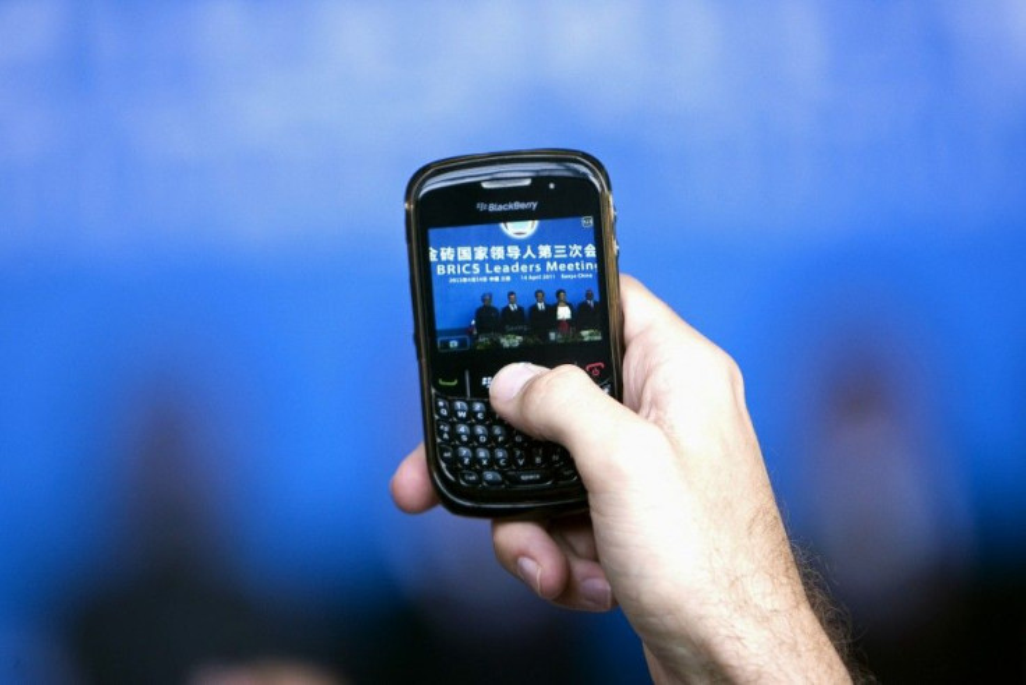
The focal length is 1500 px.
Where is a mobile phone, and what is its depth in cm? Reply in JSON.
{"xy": [506, 311], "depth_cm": 44.6}
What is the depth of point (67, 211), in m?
0.53
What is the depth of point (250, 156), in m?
0.54
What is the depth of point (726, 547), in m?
0.40
